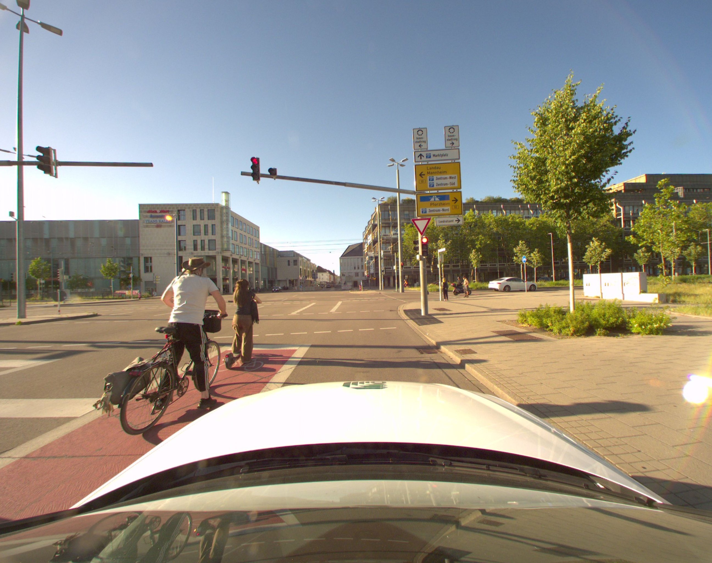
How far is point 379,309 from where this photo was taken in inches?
542

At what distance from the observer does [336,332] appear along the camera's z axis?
26.0 ft

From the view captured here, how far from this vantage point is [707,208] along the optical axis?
198 ft

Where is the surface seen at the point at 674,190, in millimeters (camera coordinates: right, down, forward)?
(20146, -5650, 17124)

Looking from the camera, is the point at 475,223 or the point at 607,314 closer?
the point at 607,314

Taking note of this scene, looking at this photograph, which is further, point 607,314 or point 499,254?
point 499,254

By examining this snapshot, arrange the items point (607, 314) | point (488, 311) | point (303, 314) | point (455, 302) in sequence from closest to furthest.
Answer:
1. point (607, 314)
2. point (488, 311)
3. point (303, 314)
4. point (455, 302)

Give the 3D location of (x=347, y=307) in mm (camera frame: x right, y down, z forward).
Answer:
(-774, 1570, 15412)

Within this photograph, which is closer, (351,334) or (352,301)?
(351,334)

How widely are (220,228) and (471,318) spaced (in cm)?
6620

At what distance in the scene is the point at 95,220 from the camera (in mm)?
59657

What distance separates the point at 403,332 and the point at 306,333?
281 cm

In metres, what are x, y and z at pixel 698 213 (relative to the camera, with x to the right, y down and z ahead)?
(75.49, -14.60, 59.56)

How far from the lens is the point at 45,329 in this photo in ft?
31.0

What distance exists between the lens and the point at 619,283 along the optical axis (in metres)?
14.2

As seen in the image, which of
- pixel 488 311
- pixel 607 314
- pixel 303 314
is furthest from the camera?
pixel 303 314

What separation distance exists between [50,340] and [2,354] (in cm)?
166

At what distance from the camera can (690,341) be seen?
5.08m

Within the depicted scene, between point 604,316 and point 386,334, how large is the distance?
530cm

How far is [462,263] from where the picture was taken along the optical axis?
6850 cm

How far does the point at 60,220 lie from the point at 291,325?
82.4 metres

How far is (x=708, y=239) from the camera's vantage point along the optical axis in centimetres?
5776

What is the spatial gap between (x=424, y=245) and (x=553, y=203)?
5168 cm
